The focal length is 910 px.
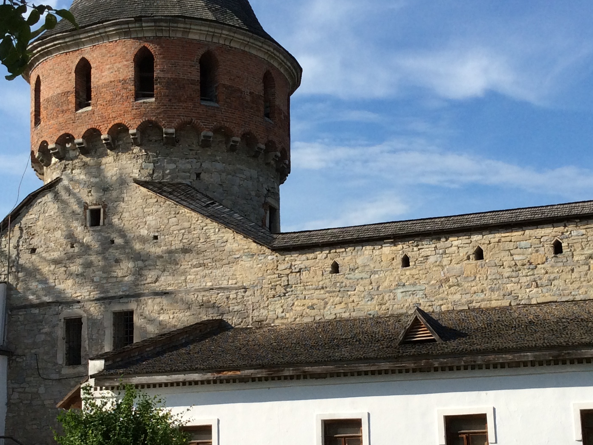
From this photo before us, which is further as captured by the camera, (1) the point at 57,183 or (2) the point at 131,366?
(1) the point at 57,183

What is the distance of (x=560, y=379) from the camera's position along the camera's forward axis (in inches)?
553

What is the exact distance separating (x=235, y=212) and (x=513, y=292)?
7.25 metres

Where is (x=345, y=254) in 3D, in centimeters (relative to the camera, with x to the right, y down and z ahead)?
(109, 71, 2015)

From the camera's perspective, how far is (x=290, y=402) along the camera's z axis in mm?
15763

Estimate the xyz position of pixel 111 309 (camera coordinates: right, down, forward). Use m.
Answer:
(-4.47, 2.11, 22.05)

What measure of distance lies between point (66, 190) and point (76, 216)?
0.84 m

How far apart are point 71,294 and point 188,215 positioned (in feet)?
12.2

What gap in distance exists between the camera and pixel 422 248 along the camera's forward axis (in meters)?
19.6

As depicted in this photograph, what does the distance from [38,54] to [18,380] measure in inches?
343

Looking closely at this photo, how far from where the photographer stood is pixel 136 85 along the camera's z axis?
23837 millimetres

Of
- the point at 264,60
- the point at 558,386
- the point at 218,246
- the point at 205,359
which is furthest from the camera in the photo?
the point at 264,60

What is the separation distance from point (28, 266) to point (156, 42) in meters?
6.57

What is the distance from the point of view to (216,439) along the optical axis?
16143 mm

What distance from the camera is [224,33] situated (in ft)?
79.4

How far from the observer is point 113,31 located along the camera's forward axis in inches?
939

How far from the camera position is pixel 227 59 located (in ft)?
79.9

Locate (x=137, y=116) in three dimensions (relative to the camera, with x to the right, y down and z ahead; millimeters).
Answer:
(-4017, -2656, 23378)

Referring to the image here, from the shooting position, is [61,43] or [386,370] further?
[61,43]

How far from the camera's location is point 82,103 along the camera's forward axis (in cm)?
2430

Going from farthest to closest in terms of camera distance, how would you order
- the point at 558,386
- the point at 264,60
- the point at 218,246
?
1. the point at 264,60
2. the point at 218,246
3. the point at 558,386

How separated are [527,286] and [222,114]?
937 centimetres

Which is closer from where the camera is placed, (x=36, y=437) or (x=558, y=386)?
(x=558, y=386)
